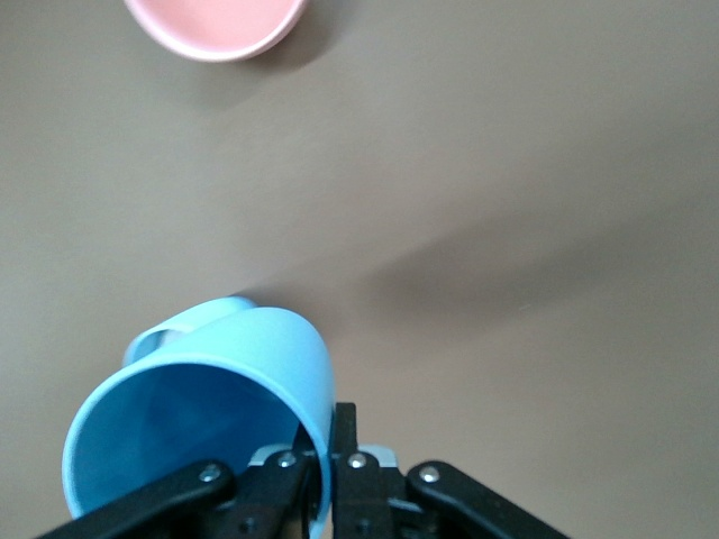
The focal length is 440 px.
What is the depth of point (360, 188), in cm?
35.7
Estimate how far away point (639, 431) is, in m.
0.38
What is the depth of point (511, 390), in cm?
38.6
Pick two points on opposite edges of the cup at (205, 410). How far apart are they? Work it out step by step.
Actual size ≈ 7.1 cm
Edge pixels: (86, 401), (331, 421)
Apparent size = √((331 − 86)² + (421 − 401)²) = 246 px
